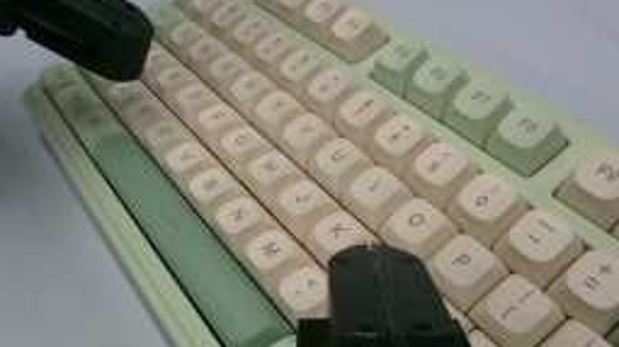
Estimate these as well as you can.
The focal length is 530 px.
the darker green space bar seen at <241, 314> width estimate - 1.7 cm
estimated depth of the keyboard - 18.1 cm
